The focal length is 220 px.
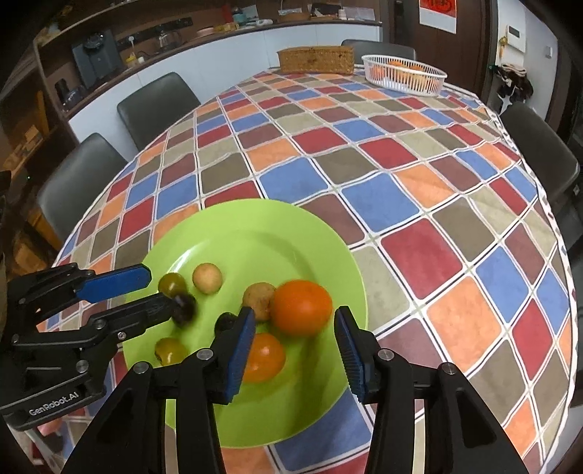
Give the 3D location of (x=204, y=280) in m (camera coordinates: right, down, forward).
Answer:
(-0.074, 0.024, 0.173)

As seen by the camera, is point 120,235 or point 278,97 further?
point 278,97

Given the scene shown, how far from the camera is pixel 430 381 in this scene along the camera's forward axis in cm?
6.3

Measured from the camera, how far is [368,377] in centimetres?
6.8

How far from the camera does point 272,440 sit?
10.5cm

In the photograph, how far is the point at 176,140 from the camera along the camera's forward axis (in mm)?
404

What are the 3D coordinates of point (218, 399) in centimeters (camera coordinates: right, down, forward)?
(-2.7, 5.1, 6.2)

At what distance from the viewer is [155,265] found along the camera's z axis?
7.77 inches

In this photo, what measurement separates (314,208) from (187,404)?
0.687 ft

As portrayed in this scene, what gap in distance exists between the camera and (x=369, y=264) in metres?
0.189

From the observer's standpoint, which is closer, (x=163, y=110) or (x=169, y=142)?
(x=169, y=142)

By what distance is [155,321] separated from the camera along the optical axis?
10.8 centimetres

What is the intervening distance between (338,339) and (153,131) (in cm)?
105.9

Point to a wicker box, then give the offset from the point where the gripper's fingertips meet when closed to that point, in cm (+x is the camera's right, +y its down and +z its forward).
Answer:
[316, 60], offset (7.0, -66.4, 41.1)

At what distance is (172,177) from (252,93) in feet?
1.252

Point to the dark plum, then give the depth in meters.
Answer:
(183,308), 0.157 meters

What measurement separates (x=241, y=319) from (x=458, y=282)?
0.615 ft

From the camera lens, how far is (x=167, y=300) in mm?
116

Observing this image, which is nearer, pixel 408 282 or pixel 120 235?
pixel 408 282

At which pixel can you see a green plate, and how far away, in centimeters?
[255,233], 20.8 centimeters
